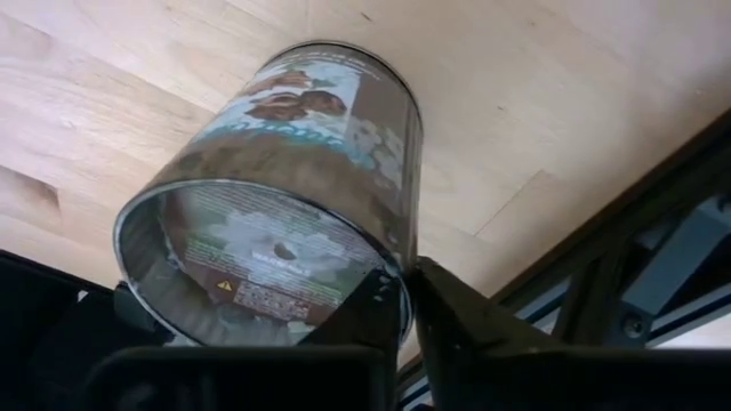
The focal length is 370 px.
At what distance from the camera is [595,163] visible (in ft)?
0.495

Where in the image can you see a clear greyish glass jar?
(280, 195)

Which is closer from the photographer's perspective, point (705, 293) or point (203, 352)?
point (203, 352)

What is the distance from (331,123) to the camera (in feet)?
0.335

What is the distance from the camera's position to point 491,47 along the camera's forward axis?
130 mm

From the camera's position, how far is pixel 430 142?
0.156 metres

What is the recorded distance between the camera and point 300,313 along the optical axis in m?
0.120

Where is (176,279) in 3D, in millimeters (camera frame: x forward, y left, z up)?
(112, 58, -22)

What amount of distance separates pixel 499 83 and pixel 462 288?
0.090 metres

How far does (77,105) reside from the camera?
0.169 metres

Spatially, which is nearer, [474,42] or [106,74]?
[474,42]

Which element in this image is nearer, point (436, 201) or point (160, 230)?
point (160, 230)

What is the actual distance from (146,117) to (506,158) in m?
0.160

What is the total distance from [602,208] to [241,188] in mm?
152

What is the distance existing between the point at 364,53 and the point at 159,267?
0.101 meters

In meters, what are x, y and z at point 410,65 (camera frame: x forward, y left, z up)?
(0.138, -0.016, 0.053)

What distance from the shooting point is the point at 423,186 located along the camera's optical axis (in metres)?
0.170

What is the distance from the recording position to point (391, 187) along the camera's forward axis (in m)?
0.100
